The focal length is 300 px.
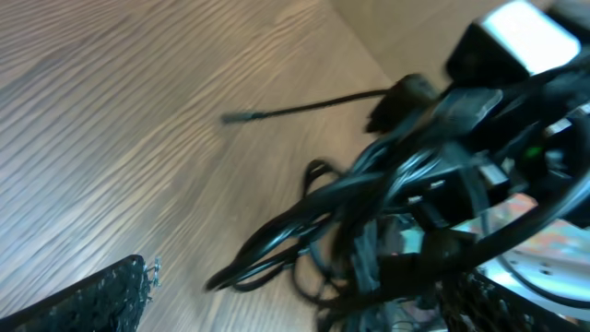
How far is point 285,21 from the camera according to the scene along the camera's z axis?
0.59 meters

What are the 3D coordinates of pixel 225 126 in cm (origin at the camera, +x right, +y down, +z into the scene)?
(-9.7, -5.4, 41.1)

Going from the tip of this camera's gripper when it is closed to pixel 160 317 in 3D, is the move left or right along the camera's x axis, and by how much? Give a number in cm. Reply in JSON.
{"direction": "left", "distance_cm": 12.9}

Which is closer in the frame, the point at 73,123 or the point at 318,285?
the point at 73,123

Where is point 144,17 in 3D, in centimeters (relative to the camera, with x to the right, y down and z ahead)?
(-19.8, -19.5, 38.7)

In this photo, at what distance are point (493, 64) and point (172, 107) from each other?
336mm

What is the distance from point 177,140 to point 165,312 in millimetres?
186

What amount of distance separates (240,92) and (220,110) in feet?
0.17

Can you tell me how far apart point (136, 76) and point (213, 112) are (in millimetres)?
99

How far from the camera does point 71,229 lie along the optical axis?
26.4cm

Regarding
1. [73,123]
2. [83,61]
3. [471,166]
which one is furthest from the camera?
[83,61]

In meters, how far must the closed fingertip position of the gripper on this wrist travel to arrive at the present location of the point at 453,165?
0.12

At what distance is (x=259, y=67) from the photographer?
1.618 feet

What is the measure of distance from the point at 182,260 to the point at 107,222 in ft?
0.27

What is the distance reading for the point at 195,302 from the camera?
310mm

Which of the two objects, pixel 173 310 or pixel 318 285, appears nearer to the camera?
pixel 173 310

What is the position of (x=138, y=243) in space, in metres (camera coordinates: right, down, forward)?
(-0.156, 0.077, 0.295)

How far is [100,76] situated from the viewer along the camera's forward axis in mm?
326

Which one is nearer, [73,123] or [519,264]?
[73,123]

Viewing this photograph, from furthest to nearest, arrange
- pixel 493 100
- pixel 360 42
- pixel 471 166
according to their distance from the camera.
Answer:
pixel 360 42, pixel 471 166, pixel 493 100

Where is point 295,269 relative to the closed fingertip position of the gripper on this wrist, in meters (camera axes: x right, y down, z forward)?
(0.000, 0.106, 0.309)

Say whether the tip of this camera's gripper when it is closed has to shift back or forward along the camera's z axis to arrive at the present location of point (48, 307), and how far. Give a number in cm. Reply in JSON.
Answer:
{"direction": "back", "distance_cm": 3.4}

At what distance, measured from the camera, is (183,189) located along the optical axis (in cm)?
34.3

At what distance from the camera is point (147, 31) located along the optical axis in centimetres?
38.2

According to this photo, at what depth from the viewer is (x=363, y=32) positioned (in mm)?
757

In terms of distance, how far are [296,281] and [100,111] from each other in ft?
1.01

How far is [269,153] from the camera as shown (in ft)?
1.46
